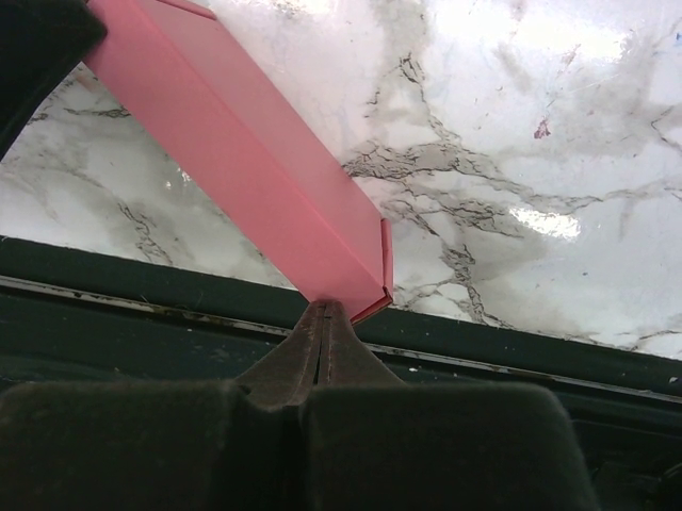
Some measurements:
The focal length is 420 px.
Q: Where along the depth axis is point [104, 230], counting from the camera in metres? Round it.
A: 0.23 metres
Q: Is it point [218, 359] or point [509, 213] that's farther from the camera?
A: Point [218, 359]
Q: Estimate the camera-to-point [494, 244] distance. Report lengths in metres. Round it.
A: 0.22 metres
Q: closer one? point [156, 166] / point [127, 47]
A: Point [127, 47]
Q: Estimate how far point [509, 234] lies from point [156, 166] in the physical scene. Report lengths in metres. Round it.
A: 0.19 metres
